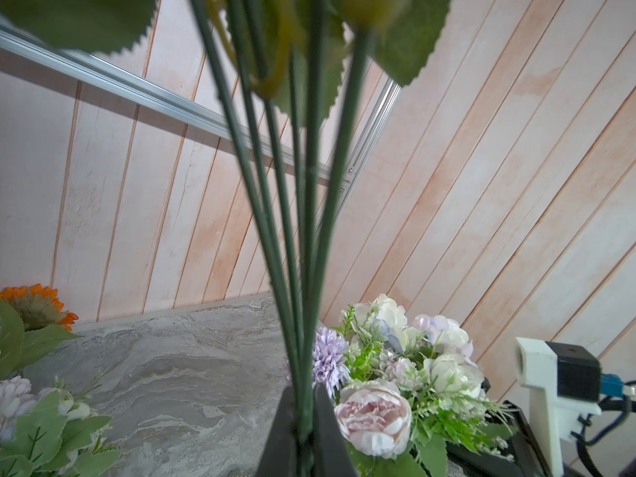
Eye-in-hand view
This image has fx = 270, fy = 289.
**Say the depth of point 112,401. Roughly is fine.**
Approximately 0.35 m

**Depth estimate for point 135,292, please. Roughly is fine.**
Approximately 0.50 m

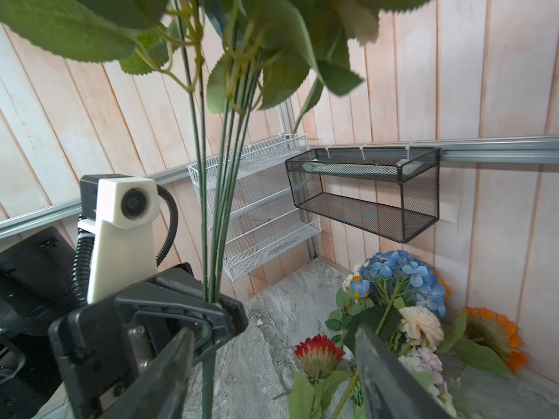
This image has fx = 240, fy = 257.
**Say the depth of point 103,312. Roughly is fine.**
Approximately 0.14 m

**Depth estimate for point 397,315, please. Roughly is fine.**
Approximately 0.48 m

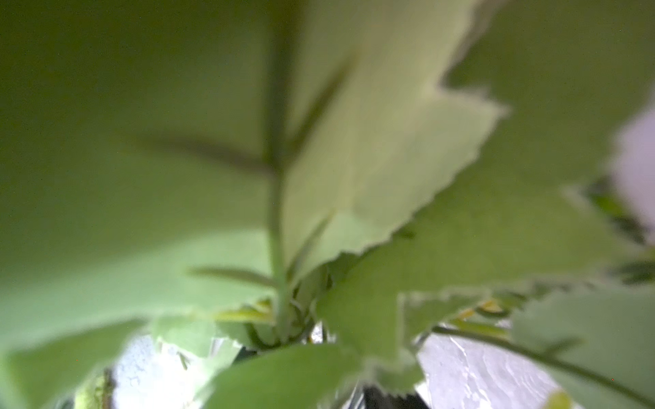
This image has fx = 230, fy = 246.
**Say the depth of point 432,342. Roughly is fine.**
Approximately 0.15 m

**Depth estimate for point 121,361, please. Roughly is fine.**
Approximately 0.14 m

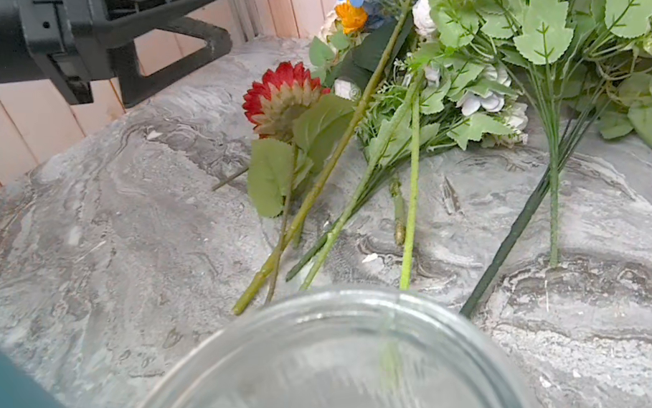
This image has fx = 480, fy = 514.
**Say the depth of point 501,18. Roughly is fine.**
Approximately 0.39 m

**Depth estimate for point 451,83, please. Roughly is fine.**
Approximately 0.43 m

